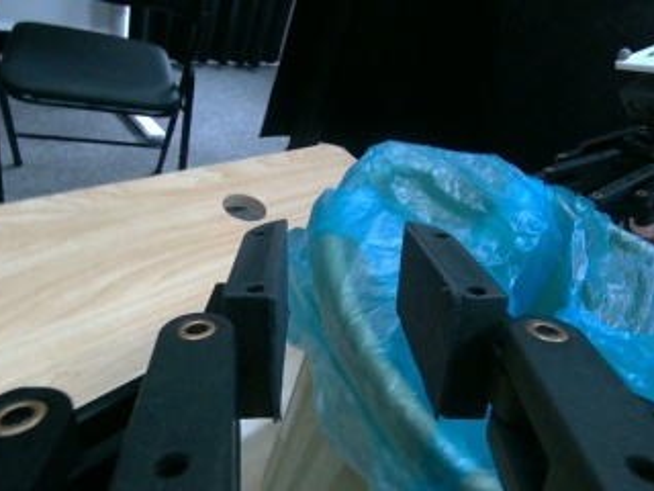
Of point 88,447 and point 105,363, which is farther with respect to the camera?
point 105,363

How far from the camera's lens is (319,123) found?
1.578m

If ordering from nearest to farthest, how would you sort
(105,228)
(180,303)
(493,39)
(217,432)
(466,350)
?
(217,432) → (466,350) → (180,303) → (105,228) → (493,39)

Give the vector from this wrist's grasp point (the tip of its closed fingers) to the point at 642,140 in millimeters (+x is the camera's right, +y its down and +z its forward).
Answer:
(199, -75, 180)

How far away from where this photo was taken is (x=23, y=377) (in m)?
0.274

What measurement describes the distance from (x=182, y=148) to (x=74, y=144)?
24.95 inches

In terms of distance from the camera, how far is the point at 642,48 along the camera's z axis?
3.422 feet

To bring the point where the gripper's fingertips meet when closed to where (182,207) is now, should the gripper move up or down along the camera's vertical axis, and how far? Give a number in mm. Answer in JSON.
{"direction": "up", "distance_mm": 47}

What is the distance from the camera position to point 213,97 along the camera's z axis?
2.129 metres

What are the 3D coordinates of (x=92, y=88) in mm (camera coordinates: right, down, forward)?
(-510, -341, 937)

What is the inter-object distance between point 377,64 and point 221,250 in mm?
1196

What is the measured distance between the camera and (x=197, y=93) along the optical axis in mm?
2107

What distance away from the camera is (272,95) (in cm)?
159.0

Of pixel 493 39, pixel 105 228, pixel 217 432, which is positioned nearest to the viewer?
pixel 217 432

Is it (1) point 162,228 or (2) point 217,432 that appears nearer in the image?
(2) point 217,432

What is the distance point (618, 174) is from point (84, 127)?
1.678 metres

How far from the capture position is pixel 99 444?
0.060 meters

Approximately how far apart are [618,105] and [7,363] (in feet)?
4.204

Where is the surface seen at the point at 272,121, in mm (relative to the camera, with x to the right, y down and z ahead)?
(-204, -461, 1646)

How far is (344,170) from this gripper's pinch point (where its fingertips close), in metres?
0.542

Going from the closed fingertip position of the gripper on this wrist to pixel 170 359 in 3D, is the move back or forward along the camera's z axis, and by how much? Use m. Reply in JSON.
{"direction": "back", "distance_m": 0.051}

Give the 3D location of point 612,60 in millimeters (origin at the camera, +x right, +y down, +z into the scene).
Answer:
(674, -439, 1080)

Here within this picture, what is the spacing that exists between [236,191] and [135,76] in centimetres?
72.2

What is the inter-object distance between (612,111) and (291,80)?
0.955 m

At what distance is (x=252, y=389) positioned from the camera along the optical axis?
0.263 feet

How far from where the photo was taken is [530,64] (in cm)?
119.1

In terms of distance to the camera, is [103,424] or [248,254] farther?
[248,254]
